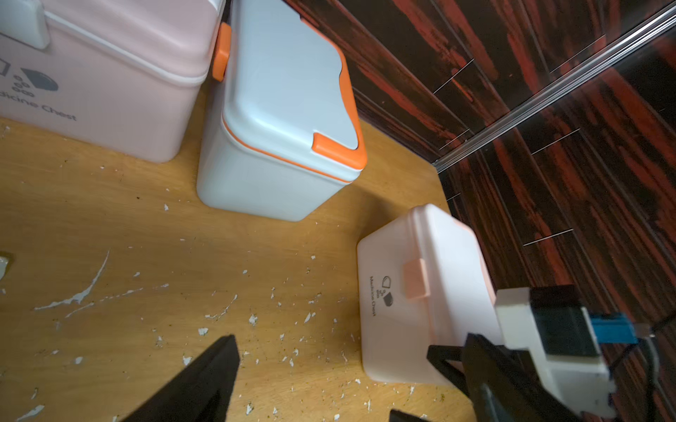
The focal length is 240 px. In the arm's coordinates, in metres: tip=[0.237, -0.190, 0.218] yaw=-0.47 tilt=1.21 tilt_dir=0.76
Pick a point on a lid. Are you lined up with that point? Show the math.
Lid: pixel (289, 109)
Going straight down, the gripper lands at: (199, 371)
Gap right in the image ≈ -0.025 m, after correcting for the viewing angle (in raw pixels, the point is right of the landing spot)
Gap up in the image ≈ 0.188 m
Image right, in the arm's axes = (cos(yaw), sin(yaw)) = (cos(-0.47), sin(-0.47)) = (0.892, -0.453)
Image up, in the arm's axes = (-sin(yaw), cos(yaw)) = (0.453, 0.892)
Move = gap right × image right + gap up × image up = -0.025 × (0.892, -0.453) + 0.188 × (0.453, 0.892) = (0.063, 0.179) m
Target = tip + move = (0.237, -0.190) + (0.063, 0.179) = (0.300, -0.011) m
Distance to move = √(0.063² + 0.179²) = 0.190 m
Lined up (within 0.02 m)? 0.190 ≥ 0.02, so no
